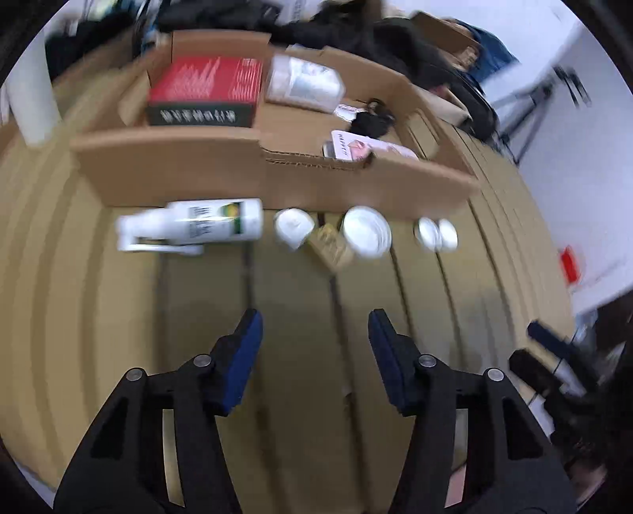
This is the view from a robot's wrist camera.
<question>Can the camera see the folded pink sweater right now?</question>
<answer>No</answer>
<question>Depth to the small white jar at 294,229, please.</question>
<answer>16.7 cm</answer>
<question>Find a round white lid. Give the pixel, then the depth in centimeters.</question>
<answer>366,235, 17.4 cm</answer>
